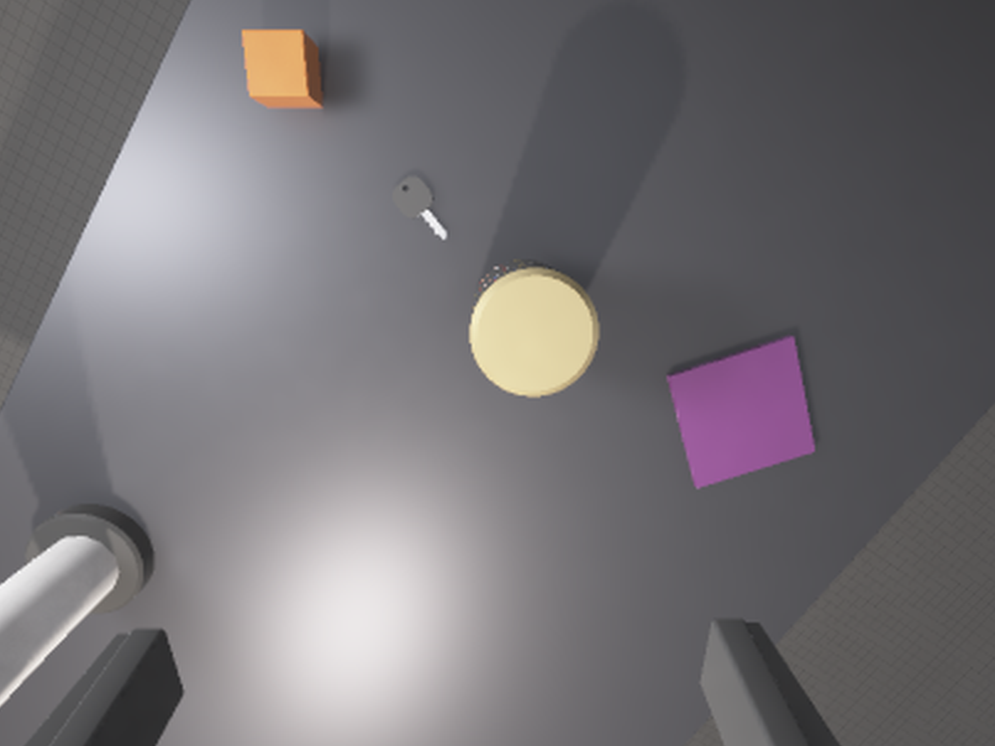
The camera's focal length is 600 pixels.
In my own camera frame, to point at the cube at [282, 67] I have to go up.
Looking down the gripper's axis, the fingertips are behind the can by 0.237 m.
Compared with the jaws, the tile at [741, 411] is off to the right.
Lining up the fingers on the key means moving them 0.040 m left and 0.053 m up.
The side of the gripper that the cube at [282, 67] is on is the left.
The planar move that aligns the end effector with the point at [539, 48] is 0.045 m right and 0.148 m up.
